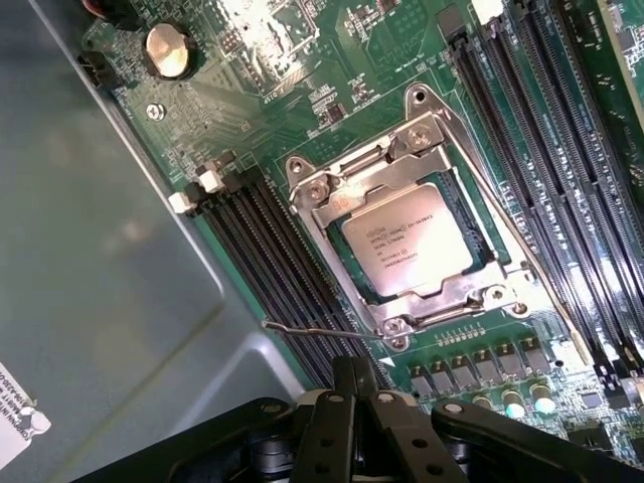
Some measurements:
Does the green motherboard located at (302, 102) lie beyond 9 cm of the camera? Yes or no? yes
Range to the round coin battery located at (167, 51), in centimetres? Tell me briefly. Looking through the camera, the round coin battery located at (167, 51) is about 16.0 cm away.
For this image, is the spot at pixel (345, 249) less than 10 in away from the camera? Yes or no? yes
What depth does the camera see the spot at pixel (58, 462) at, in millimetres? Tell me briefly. The range from the camera to the spot at pixel (58, 462) is 114 mm.
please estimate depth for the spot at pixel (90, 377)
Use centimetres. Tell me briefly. The spot at pixel (90, 377) lies at roughly 13.0 cm from the camera.
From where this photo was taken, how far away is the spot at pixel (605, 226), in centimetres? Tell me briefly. Looking through the camera, the spot at pixel (605, 226) is about 13.8 cm away.
